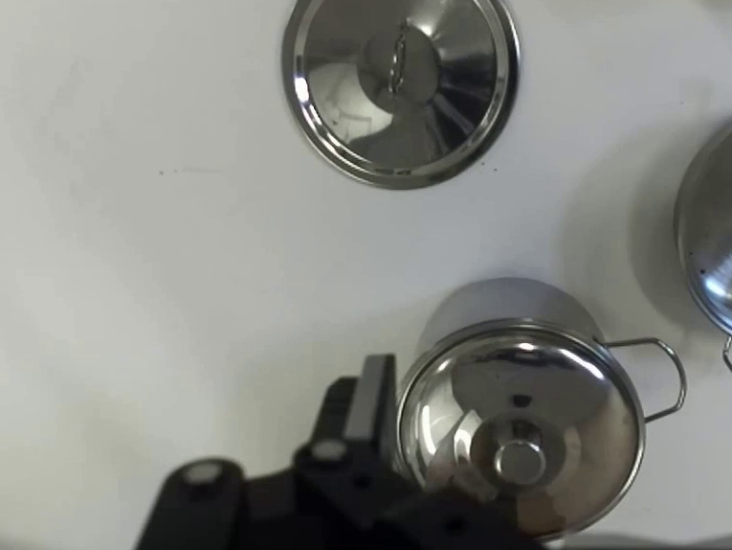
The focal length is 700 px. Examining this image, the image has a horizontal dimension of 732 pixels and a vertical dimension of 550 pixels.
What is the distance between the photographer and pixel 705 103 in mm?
286

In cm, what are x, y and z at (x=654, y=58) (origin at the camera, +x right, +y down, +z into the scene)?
(12.0, -9.1, 28.5)

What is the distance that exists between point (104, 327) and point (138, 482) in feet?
0.28

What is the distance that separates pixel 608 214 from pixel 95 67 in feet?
0.77

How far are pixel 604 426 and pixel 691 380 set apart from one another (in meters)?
0.09

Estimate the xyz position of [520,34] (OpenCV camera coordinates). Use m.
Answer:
(0.065, -0.101, 0.294)

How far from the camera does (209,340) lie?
0.35 m

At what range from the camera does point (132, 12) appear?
32.1 centimetres

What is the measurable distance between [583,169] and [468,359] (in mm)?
103

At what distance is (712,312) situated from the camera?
26.7 cm

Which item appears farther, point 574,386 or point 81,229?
point 81,229

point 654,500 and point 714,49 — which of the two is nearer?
point 714,49

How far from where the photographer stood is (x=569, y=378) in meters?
0.25

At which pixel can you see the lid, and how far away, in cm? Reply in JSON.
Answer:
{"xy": [549, 388], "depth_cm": 25.8}

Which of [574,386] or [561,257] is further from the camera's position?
[561,257]

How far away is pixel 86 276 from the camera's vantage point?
0.36 meters

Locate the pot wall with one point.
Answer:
(510, 304)

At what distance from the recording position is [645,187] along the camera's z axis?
0.977ft

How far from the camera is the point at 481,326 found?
0.863 feet
